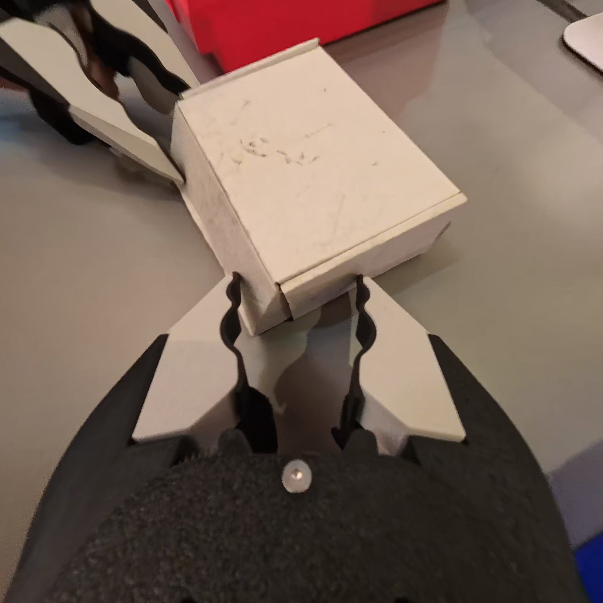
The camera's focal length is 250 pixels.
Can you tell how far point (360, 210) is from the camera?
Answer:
12.5 centimetres
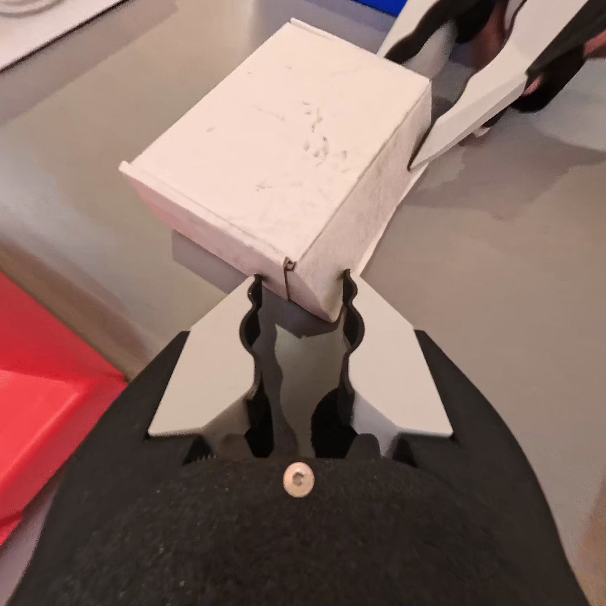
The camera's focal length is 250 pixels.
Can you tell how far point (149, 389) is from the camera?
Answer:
7.2 centimetres
